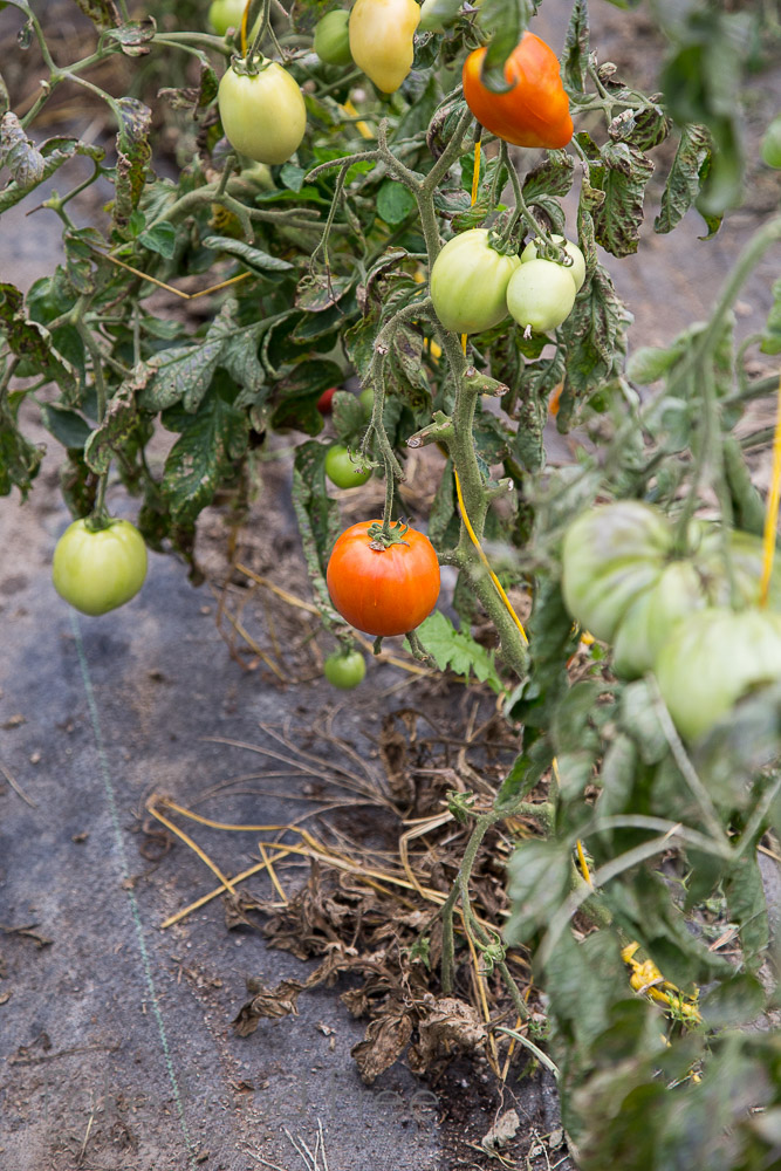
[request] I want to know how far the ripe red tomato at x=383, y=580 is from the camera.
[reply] 77.3 centimeters
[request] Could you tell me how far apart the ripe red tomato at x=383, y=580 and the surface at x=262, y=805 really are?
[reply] 36.8 centimeters
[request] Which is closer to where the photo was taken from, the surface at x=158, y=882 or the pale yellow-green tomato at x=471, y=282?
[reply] the pale yellow-green tomato at x=471, y=282
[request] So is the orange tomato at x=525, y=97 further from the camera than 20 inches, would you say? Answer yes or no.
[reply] yes
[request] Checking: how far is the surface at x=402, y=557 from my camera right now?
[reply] 77.9 centimeters
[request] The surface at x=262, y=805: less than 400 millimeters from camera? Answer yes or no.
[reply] no
